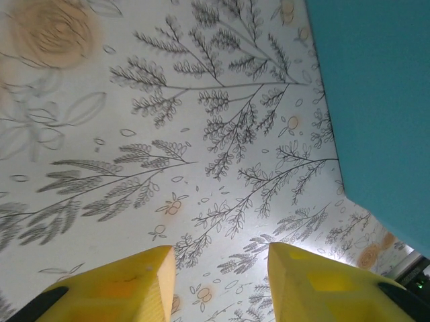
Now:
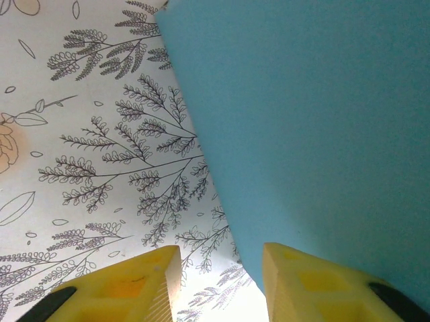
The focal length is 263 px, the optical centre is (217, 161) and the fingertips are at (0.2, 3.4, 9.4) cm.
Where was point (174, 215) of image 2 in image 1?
[239, 147]
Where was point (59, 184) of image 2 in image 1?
[129, 89]
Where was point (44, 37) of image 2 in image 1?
out of view
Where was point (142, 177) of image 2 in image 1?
[212, 97]
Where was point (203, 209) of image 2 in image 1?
[269, 146]
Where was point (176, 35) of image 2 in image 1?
out of view
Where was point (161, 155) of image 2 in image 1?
[232, 74]
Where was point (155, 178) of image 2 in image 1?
[224, 100]
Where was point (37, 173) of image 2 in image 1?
[108, 72]
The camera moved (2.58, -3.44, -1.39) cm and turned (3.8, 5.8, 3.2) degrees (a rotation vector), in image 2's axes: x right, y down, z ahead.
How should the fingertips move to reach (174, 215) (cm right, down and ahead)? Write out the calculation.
In image 1: (239, 147)
Lens distortion: small
Corrected for the turn = (239, 147) rotated by (-3.8, -5.8, -3.2) degrees = (212, 164)
Shift in y = 164 - 215 = -51 px
Pixels from centre = 164 - 161 = 3 px
Depth = (focal length * move down - pixels from centre * move ahead) / shift = (263 * (-3.44) - 3 * (-1.39)) / (-51) = (-904.72 - (-4.17)) / (-51) = -900.55 / (-51) = 17.7 cm
Right of the camera = (x - centre x) * depth / focal length = (174 - 217) * 17.7 / 263 = -2.9 cm
Down from the camera = (y - centre y) * depth / focal length = (215 - 161) * 17.7 / 263 = 3.6 cm
From the fingertips = (right, down, depth) - fingertips = (-2.9, 3.6, 17.7) - (0.2, 3.4, 9.4) = (-3.1, 0.2, 8.3) cm
Would closing now pinch that exact spot? no
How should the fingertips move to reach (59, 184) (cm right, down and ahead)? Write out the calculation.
In image 1: (129, 89)
Lens distortion: small
Corrected for the turn = (129, 89) rotated by (-3.8, -5.8, -3.2) degrees = (96, 111)
Shift in y = 111 - 184 = -73 px
Pixels from centre = 111 - 161 = -50 px
Depth = (focal length * move down - pixels from centre * move ahead) / shift = (263 * (-3.44) - (-50) * (-1.39)) / (-73) = (-904.72 - 69.5) / (-73) = -974.22 / (-73) = 13.3 cm
Right of the camera = (x - centre x) * depth / focal length = (59 - 217) * 13.3 / 263 = -8.0 cm
Down from the camera = (y - centre y) * depth / focal length = (184 - 161) * 13.3 / 263 = 1.2 cm
From the fingertips = (right, down, depth) - fingertips = (-8.0, 1.2, 13.3) - (0.2, 3.4, 9.4) = (-8.2, -2.2, 3.9) cm
Would closing now pinch that exact spot? no
